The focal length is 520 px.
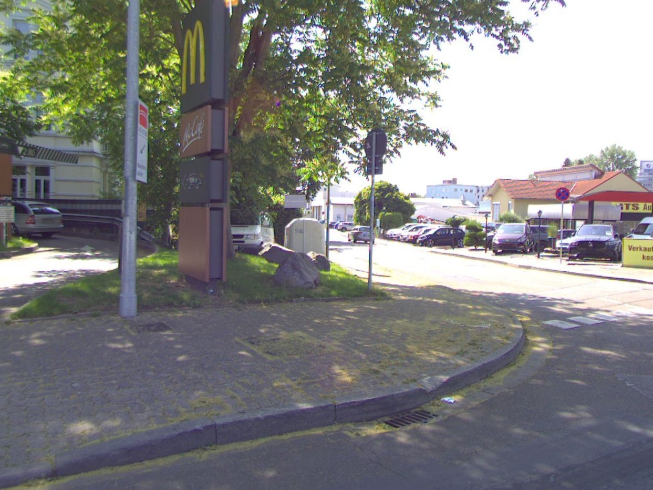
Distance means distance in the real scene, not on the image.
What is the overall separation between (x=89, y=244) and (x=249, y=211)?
5.34 meters

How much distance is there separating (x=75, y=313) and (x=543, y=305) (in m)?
8.03

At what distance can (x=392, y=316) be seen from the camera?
7412 mm

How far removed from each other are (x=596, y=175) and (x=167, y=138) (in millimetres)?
54002

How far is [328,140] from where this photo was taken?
1164 cm

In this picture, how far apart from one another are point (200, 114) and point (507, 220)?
50.4 m

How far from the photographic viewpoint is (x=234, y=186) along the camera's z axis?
18.7 metres

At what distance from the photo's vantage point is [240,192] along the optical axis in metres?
18.4

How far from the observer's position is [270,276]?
925 cm

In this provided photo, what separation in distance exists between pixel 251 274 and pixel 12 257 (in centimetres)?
791

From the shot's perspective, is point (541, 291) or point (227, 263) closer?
point (227, 263)

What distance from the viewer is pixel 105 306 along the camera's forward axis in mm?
6779

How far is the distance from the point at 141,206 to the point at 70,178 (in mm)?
10725

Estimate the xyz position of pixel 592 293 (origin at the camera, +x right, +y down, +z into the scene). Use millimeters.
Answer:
(6000, 1049, 11899)

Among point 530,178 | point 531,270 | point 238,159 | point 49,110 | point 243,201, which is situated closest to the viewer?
point 238,159

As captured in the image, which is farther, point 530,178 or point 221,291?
point 530,178

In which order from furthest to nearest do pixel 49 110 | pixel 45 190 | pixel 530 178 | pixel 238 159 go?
pixel 530 178, pixel 45 190, pixel 49 110, pixel 238 159

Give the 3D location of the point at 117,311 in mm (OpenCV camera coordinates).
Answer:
(-2701, 823, 6639)

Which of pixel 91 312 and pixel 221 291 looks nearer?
pixel 91 312

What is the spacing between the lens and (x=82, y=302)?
22.2ft

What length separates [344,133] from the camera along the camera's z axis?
1210 centimetres

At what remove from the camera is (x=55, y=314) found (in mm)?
6419

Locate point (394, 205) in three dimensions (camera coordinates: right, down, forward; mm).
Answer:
(7718, -4361, 58731)
